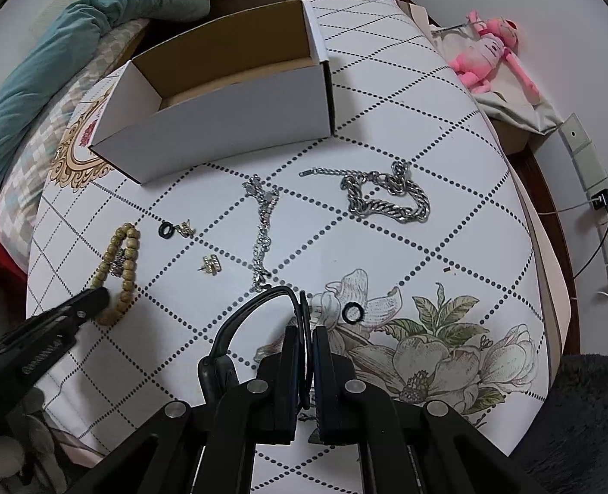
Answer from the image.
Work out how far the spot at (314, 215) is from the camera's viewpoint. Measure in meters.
About 0.174 m from the camera.
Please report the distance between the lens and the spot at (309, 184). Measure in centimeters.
It's 18.1 cm away.
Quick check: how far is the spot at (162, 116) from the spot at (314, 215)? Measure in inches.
4.8 in or so.
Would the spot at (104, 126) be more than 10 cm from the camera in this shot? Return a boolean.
true
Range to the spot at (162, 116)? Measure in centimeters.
Approximately 13.9 cm.
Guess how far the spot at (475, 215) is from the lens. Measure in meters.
About 0.158 m.
